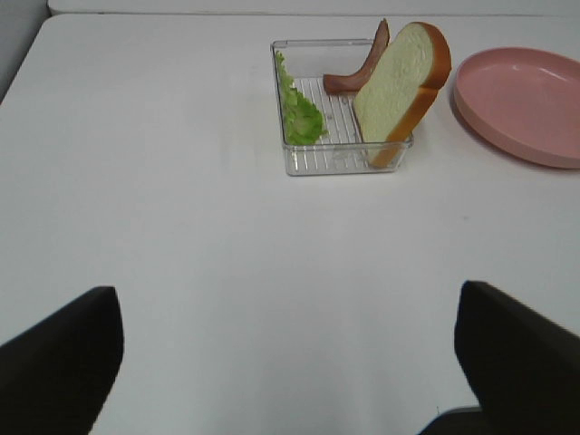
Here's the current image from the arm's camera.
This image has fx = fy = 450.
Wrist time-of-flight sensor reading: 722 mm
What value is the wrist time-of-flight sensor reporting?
The wrist time-of-flight sensor is reporting 722 mm.
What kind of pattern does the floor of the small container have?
Parallel lines, like a grid or slats
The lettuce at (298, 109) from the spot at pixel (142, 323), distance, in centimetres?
29.7 cm
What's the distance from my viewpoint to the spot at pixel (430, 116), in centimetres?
55.0 cm
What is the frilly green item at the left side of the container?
A piece of lettuce
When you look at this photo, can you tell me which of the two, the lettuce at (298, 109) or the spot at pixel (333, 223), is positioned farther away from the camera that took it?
the lettuce at (298, 109)
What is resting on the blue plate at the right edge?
The plate is pink, not blue, and nothing can be seen resting on it.
